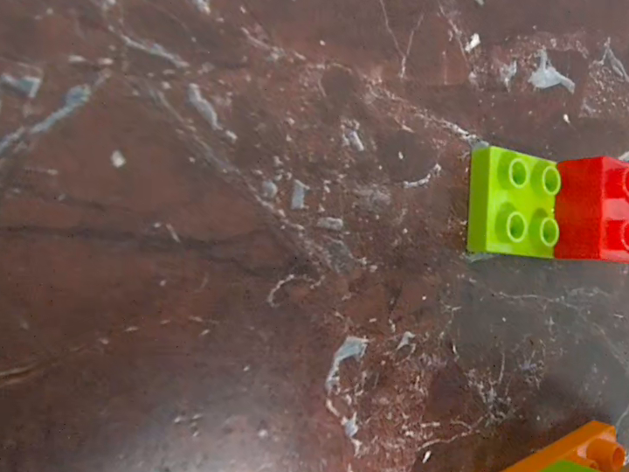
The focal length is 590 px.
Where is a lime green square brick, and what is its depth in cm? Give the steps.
Position in the image: (516, 182)
Edge pixels: (512, 253), (517, 153)
Size in the image = √((517 − 512)² + (253 − 153)²) = 100 px
True size ≈ 3.0 cm
Depth = focal length × true size ÷ size in the image = 590 × 3.0 ÷ 100 = 17.7 cm
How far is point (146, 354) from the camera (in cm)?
13.1
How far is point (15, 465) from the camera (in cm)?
11.6
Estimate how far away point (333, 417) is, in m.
0.160
